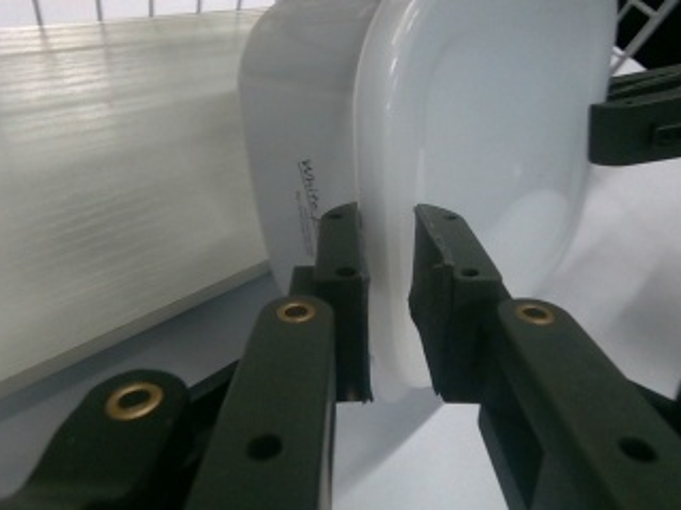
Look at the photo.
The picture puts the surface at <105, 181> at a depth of 7 in.
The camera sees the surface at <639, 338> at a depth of 9 in.
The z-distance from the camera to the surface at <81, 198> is 6 in.
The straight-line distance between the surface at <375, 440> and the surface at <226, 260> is 3 in.
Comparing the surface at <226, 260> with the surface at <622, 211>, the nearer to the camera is the surface at <226, 260>.
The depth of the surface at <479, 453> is 7 in.
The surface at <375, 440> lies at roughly 6 in from the camera.
